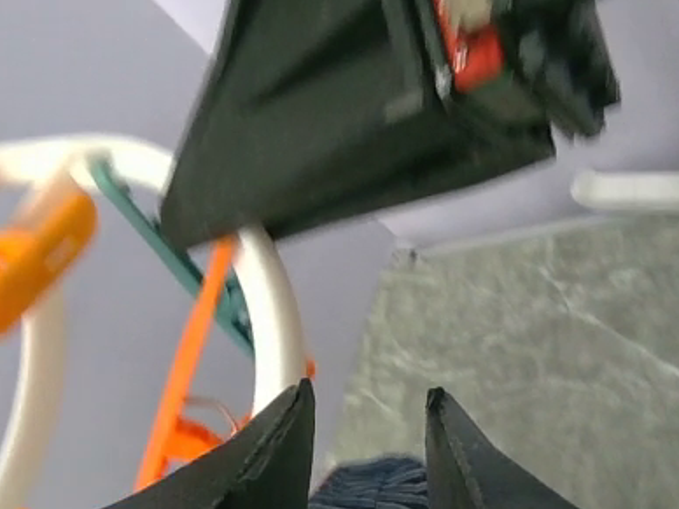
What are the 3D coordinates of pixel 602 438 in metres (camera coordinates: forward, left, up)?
(0.509, -0.206, -0.143)

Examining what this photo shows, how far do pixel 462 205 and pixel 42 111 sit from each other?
41.1 cm

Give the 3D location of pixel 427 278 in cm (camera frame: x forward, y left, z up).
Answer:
(75.1, -9.8, -2.8)

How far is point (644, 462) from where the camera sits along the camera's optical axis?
0.475 meters

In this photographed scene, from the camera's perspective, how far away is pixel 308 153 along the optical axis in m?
0.134

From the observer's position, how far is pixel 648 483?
1.525 feet

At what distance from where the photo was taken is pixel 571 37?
0.113 meters

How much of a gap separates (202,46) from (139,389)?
1.060 ft

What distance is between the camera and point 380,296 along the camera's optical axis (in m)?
0.785

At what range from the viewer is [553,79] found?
0.364 ft

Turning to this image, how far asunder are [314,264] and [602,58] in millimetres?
624

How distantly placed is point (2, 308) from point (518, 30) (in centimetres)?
12.3

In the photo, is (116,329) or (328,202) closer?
(328,202)

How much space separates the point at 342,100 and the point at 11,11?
1.681 feet

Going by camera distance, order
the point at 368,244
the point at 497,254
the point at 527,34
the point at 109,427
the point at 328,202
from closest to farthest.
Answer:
the point at 527,34 < the point at 328,202 < the point at 109,427 < the point at 497,254 < the point at 368,244

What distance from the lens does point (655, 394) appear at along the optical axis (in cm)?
50.1

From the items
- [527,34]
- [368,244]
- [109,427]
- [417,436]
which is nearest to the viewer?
[527,34]

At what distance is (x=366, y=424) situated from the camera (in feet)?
2.245

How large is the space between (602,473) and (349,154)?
45.5cm

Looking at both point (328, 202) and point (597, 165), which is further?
point (597, 165)

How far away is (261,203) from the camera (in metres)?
0.143

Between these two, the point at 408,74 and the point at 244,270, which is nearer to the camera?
the point at 408,74

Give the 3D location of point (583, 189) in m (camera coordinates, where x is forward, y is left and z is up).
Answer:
(0.644, -0.233, 0.062)
